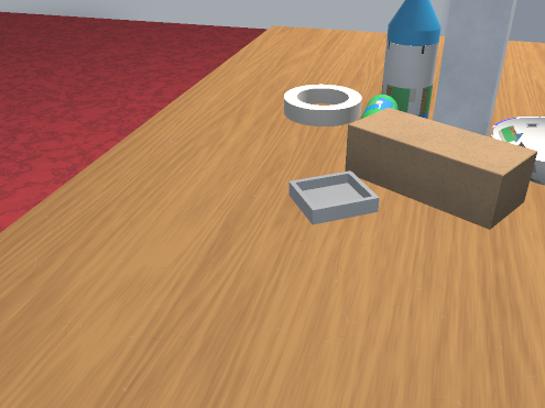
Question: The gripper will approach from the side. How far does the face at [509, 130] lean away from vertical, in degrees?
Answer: ~35 degrees

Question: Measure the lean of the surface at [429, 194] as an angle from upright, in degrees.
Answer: ~0 degrees

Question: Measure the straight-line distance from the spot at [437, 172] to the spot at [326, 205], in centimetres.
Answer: ~12 centimeters

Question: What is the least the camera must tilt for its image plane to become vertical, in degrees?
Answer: ~29 degrees

